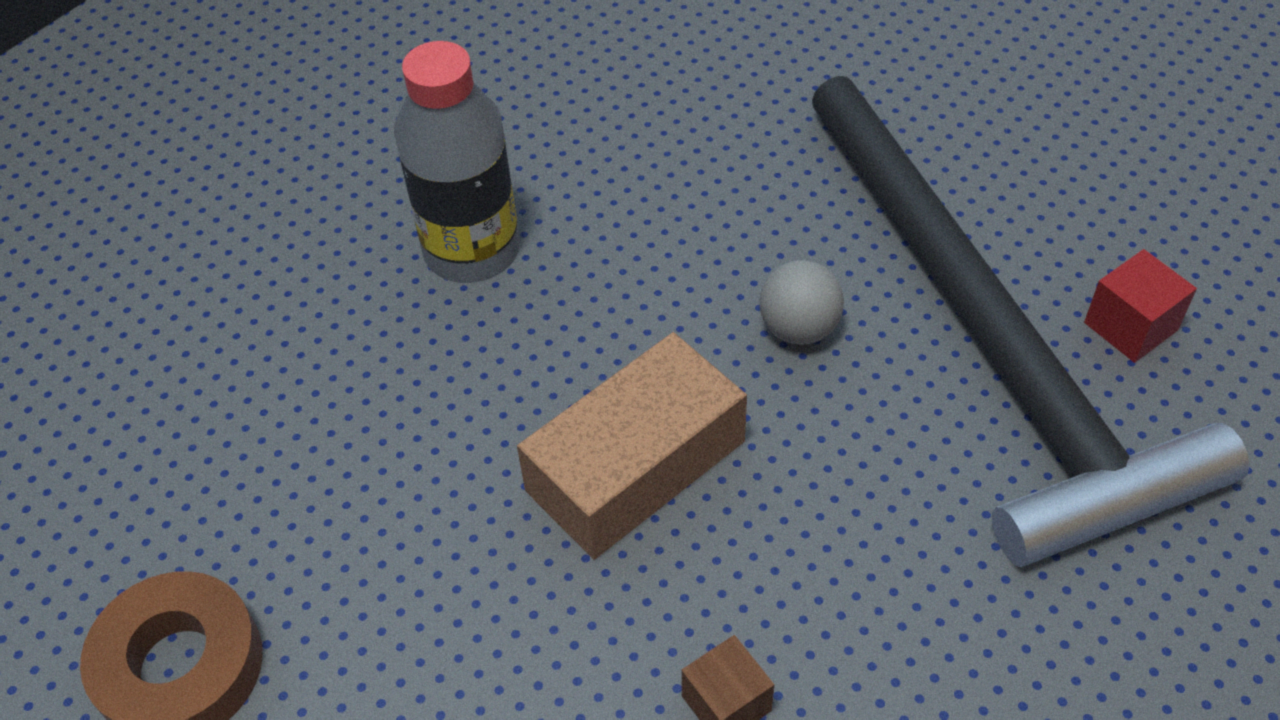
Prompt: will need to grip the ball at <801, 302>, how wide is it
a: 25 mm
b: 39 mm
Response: b

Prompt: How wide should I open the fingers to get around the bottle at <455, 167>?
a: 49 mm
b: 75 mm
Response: a

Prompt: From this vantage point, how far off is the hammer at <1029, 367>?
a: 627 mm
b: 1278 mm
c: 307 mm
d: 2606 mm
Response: a

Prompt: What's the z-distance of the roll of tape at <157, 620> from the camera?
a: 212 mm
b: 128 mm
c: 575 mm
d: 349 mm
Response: c

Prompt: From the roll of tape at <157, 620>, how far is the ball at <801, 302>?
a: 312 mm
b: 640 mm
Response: a

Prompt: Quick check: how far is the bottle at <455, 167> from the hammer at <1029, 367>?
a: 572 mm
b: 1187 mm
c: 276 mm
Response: c

